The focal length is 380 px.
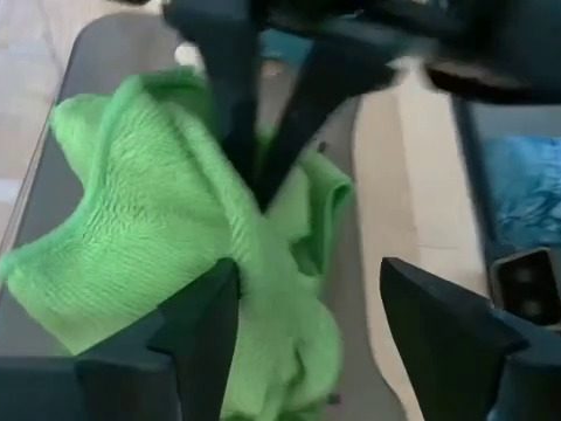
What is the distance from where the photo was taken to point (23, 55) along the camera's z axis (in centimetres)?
25.5

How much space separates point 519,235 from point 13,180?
59.1 cm

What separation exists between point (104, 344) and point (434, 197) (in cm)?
24.3

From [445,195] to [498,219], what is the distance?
38 millimetres

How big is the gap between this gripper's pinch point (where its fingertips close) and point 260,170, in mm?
43

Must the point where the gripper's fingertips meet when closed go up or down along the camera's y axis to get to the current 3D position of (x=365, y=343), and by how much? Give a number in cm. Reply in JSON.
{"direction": "down", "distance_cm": 5.5}

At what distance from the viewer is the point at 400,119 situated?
28.4 centimetres

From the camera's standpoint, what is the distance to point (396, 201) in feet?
0.836

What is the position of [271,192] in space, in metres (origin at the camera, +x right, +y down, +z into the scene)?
(-0.003, -0.006, 0.134)

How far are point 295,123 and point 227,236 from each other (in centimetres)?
4.3

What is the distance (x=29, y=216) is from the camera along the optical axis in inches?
8.34

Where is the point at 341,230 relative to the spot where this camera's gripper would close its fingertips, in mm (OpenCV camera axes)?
(31, -7, 130)

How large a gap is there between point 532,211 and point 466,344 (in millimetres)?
543

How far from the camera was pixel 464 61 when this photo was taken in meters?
0.109

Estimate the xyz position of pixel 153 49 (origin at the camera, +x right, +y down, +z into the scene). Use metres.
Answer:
(-0.093, -0.117, 0.275)

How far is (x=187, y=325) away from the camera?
6.6 centimetres

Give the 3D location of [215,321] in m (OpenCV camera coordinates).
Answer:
(-0.014, 0.023, 0.079)

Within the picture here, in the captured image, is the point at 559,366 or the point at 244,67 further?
the point at 244,67

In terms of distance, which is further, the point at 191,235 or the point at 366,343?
the point at 366,343

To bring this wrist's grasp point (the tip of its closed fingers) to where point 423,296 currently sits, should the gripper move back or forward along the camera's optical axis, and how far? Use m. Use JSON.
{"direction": "back", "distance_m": 0.029}

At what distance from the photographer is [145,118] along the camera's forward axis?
0.116 meters

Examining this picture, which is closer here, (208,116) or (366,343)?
(208,116)

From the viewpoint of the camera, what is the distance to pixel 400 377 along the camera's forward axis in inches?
8.23

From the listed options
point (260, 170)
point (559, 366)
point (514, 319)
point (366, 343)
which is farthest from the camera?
point (366, 343)

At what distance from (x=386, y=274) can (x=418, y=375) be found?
0.027 meters

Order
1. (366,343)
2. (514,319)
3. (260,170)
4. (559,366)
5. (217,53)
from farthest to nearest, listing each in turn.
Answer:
(366,343) → (260,170) → (217,53) → (514,319) → (559,366)

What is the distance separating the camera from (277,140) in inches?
4.93
